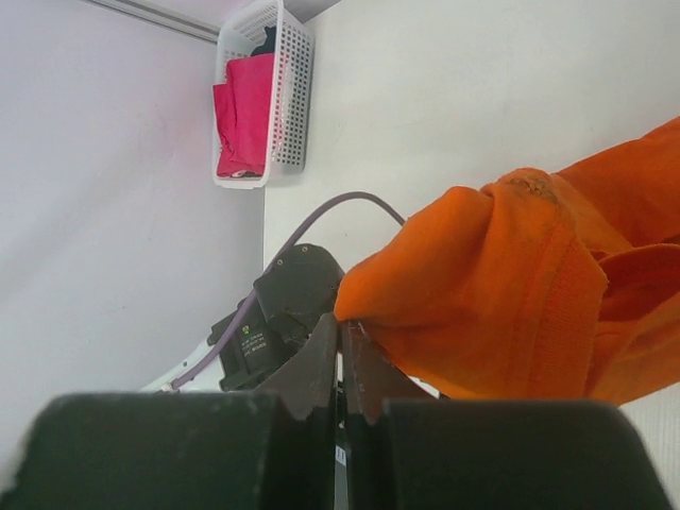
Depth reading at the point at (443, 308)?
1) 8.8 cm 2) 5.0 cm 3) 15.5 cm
3

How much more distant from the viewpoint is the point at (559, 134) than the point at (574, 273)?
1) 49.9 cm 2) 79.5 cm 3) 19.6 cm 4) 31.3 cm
4

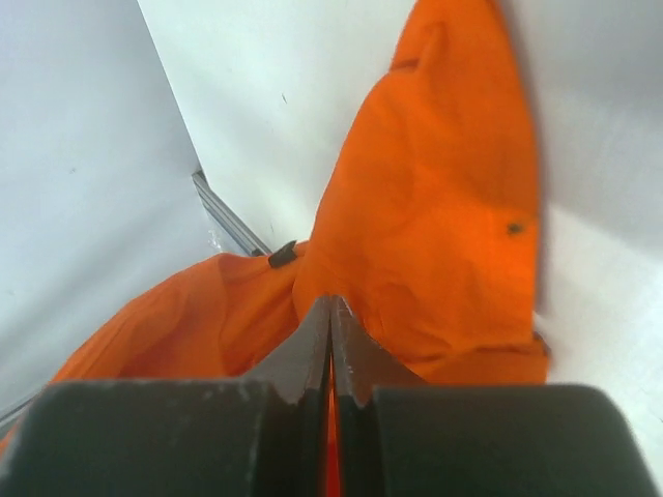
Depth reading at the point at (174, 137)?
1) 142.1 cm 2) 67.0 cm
2

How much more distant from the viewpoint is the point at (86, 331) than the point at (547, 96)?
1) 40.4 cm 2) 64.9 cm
2

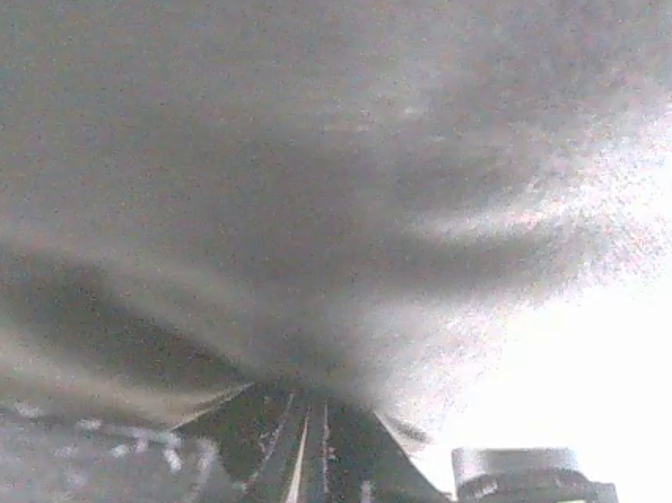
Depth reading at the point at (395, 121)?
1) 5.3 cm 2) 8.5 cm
2

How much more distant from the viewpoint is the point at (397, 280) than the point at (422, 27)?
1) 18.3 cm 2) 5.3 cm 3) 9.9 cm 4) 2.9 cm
4

